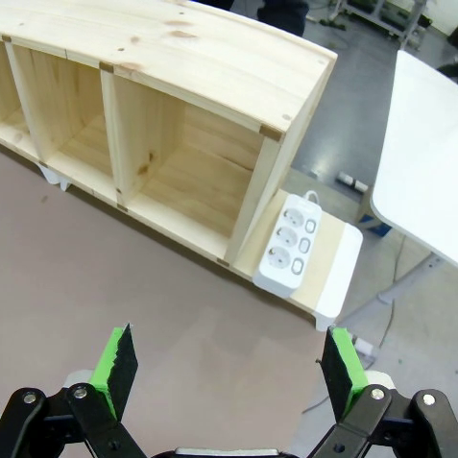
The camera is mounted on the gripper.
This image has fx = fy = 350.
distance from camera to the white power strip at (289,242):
54.5 cm
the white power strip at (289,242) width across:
6.9 cm
